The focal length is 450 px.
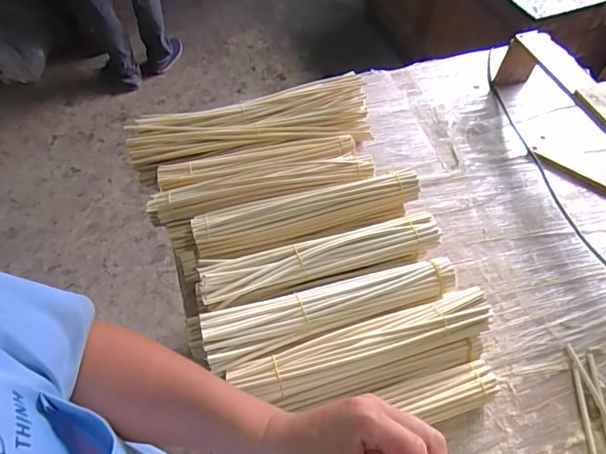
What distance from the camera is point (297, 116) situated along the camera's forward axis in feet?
3.186

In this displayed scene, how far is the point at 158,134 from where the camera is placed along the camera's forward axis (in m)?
0.941

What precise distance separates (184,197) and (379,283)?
377mm

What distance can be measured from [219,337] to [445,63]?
872 millimetres

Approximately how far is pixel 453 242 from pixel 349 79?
16.94 inches

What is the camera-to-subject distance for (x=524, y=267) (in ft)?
2.649

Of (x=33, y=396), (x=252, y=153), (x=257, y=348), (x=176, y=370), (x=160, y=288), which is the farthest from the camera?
(x=160, y=288)

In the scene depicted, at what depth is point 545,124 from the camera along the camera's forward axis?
99.0 centimetres

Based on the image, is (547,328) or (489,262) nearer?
(547,328)

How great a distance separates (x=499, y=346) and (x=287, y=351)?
350 mm

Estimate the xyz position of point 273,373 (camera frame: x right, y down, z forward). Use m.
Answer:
(-0.040, 0.197, 0.600)

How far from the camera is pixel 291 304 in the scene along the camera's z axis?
0.653 meters

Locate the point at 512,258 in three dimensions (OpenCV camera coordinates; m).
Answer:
(0.375, 0.056, 0.818)

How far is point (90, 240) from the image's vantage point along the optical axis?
195.3cm

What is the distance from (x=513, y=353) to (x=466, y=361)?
10.3 centimetres

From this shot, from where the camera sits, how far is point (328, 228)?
776mm

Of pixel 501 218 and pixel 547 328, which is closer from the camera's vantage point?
pixel 547 328

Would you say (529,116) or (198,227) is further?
(529,116)

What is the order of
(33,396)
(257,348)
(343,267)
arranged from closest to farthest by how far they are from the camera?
(33,396), (257,348), (343,267)

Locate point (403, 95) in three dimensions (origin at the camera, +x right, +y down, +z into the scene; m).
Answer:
(0.231, -0.305, 1.057)

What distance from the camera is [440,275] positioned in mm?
689

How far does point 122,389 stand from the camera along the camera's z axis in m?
0.371

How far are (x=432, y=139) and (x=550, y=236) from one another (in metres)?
0.301
